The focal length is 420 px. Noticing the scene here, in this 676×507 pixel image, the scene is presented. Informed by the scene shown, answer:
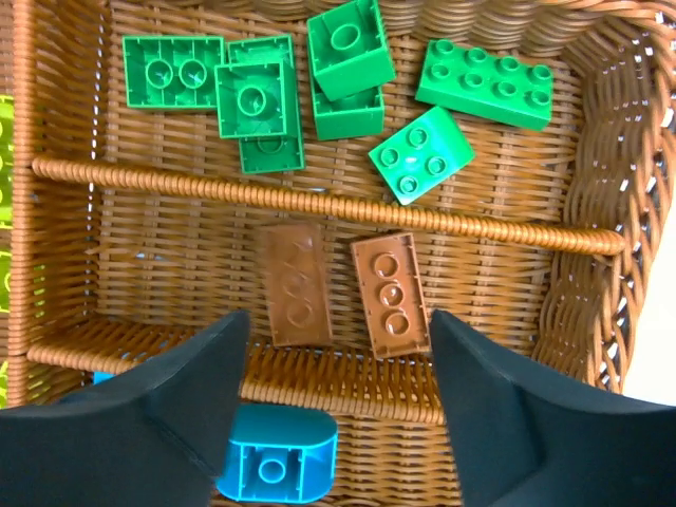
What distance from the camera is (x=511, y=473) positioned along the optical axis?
79mm

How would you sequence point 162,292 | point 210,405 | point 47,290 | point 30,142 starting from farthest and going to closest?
point 162,292, point 47,290, point 30,142, point 210,405

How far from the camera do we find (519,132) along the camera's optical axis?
22.0cm

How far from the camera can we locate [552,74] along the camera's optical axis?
20.0 centimetres

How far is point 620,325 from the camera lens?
0.602ft

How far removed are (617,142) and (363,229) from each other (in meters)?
0.128

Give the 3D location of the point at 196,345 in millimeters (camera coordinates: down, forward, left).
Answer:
(22, 105, 38)

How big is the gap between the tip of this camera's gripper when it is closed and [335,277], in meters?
0.085

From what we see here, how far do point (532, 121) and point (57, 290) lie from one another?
9.71 inches

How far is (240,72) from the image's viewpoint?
0.187 metres

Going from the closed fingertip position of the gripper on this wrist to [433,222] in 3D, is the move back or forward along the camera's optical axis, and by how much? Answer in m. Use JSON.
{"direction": "forward", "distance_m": 0.027}

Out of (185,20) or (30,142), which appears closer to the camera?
(30,142)

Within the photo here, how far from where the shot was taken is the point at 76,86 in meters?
0.193

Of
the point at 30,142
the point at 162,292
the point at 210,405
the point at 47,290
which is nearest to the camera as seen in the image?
the point at 210,405

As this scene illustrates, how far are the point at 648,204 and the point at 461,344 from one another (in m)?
0.127

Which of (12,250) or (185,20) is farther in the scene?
(185,20)

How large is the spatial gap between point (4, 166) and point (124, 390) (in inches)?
7.38

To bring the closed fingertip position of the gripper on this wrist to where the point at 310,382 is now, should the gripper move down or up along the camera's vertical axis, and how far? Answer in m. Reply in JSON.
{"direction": "down", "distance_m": 0.038}

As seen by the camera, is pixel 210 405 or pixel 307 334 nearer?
pixel 210 405

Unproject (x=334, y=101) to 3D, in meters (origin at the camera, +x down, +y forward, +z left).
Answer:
(-0.073, 0.194, 0.005)

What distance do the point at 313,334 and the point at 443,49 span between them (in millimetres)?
159

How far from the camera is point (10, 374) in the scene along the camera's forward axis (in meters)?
0.183

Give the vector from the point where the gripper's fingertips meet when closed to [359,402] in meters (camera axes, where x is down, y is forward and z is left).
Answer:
(0.045, 0.041, -0.009)

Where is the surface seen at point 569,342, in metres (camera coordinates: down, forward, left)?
(0.042, 0.205, -0.111)

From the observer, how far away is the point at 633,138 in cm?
18.0

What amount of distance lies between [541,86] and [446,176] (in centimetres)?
6.4

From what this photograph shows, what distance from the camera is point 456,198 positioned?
0.227m
